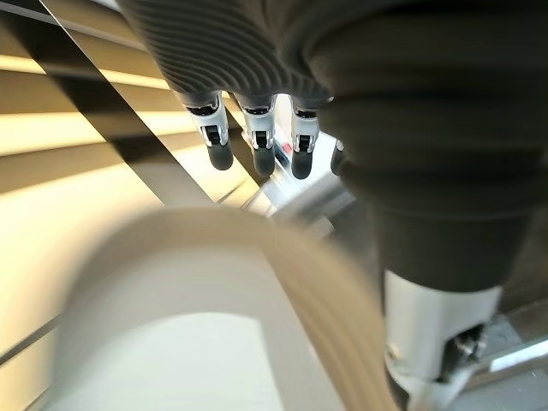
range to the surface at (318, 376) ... 12 cm
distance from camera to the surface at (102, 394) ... 12 cm
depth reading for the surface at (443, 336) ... 7 cm
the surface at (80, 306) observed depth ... 13 cm
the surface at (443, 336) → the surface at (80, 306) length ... 16 cm
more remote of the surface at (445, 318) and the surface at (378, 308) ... the surface at (378, 308)
